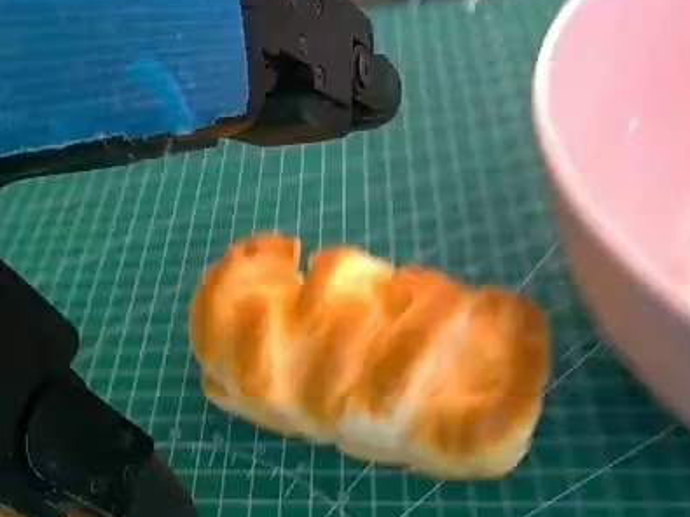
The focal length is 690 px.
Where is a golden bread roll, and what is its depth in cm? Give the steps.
Pixel: (416, 369)
Edges: (190, 307), (541, 403)
Span in pixels = √((541 − 190)² + (403 − 307)²) = 364 px
Physical span ≈ 10.7 cm
Depth = focal length × physical span / span in pixels = 690 × 10.7 / 364 = 20.3 cm
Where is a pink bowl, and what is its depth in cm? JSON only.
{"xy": [673, 72], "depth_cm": 22.6}
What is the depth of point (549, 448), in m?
0.206
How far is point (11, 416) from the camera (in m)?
0.084
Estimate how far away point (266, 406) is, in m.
0.207
